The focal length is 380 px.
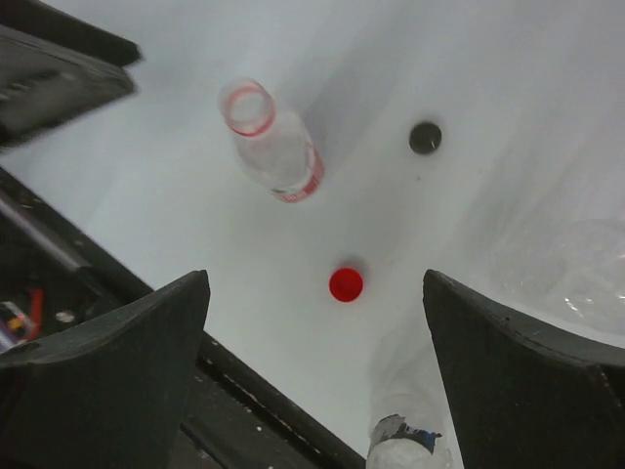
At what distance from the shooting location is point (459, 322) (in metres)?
0.110

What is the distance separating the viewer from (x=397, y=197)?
1.215 feet

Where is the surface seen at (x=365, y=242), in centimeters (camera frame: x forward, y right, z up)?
(37.2, 4.7, -0.5)

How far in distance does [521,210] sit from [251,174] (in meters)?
0.245

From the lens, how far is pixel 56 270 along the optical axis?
42.9cm

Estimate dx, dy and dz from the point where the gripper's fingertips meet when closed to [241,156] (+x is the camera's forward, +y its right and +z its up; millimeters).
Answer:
(127, -53, 75)

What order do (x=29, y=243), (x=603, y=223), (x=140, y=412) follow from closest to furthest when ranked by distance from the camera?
(x=140, y=412)
(x=603, y=223)
(x=29, y=243)

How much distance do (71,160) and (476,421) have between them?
1.646ft

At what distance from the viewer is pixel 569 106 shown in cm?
34.8

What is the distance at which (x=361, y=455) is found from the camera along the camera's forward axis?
0.354 meters

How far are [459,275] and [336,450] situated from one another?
202mm

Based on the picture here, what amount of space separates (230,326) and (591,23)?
451 millimetres

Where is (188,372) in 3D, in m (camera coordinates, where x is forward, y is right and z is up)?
(0.128, -0.043, -0.046)

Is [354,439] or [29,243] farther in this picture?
[29,243]

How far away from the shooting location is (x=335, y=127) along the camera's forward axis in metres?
0.390

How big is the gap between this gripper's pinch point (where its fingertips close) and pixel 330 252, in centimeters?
22.9

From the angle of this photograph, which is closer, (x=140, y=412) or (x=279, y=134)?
(x=140, y=412)

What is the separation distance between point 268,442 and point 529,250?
1.002ft

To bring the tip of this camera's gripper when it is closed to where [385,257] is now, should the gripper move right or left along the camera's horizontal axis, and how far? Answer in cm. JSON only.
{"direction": "right", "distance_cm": 6.7}

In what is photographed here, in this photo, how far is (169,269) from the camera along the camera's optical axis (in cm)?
41.1

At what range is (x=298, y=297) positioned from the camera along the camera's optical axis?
38.0 centimetres

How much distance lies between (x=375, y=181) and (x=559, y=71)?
197 mm

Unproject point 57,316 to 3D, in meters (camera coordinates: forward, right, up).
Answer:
(0.423, -0.291, -0.088)

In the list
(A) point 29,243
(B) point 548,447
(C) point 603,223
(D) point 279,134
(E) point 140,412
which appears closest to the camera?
(B) point 548,447

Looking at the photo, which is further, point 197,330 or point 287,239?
point 287,239

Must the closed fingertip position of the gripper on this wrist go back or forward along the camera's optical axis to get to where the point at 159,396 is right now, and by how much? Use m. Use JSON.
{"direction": "back", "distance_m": 0.046}

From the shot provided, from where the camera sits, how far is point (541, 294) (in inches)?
13.26
